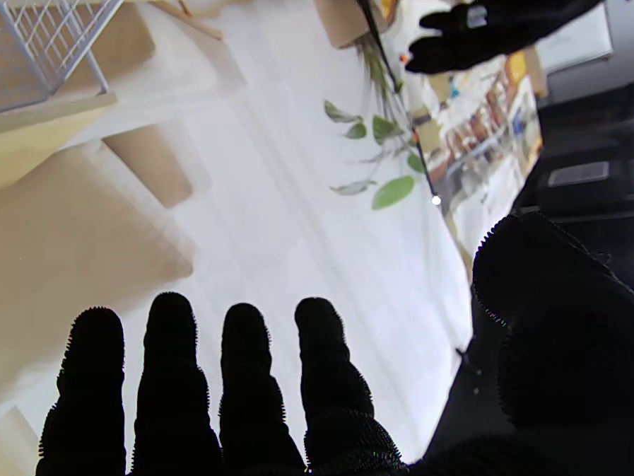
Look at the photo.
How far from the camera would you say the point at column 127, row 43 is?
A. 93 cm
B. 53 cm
B
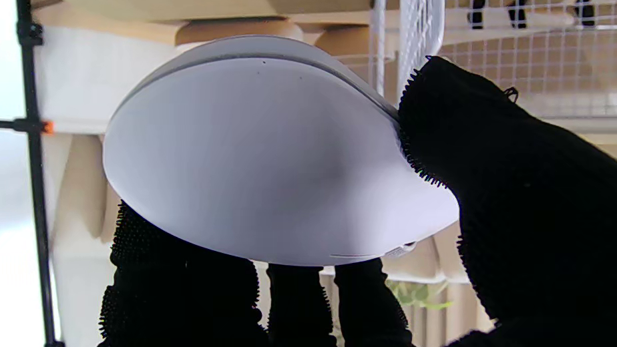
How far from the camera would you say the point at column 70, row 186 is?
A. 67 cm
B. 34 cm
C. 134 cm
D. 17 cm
A
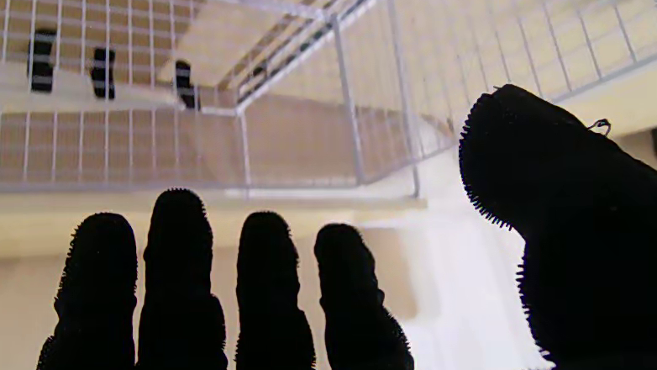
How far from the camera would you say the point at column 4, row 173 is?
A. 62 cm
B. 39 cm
B
